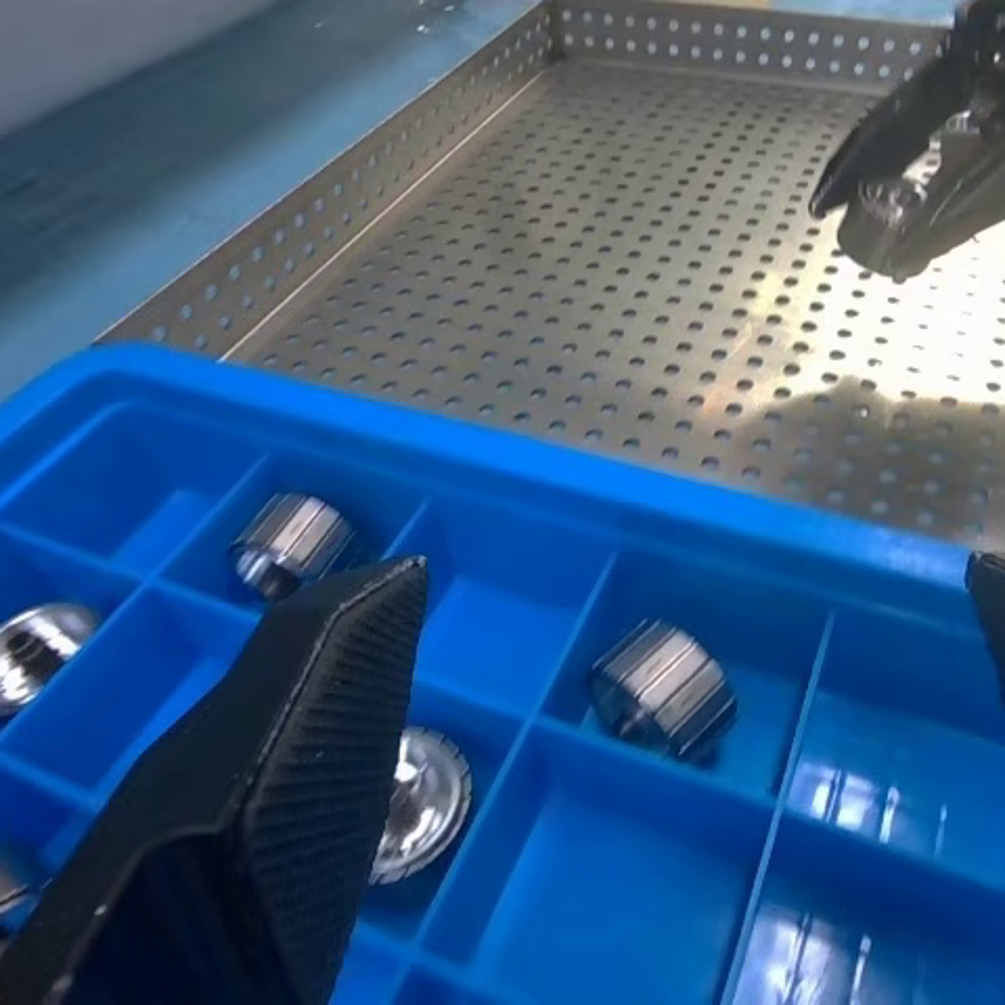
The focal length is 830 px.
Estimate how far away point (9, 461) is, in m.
0.226
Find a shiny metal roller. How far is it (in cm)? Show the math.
Position in the image: (298, 539)
Edge pixels: (255, 592), (328, 506)
Size in the image = √((328 − 255)² + (592 − 506)²) = 113 px
Actual size ≈ 3.3 cm
Depth = focal length × actual size / size in the image = 830 × 3.3 / 113 = 24.2 cm
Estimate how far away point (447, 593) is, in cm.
24.4
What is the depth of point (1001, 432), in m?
0.292
